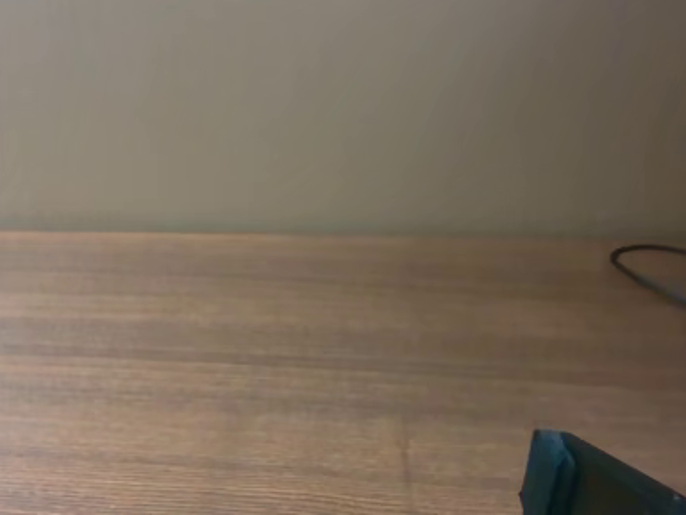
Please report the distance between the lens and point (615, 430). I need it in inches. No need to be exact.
16in
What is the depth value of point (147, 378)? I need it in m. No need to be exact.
0.40m
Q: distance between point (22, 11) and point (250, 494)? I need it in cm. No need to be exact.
50cm
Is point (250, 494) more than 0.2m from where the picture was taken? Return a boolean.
True
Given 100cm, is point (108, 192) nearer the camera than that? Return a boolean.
True
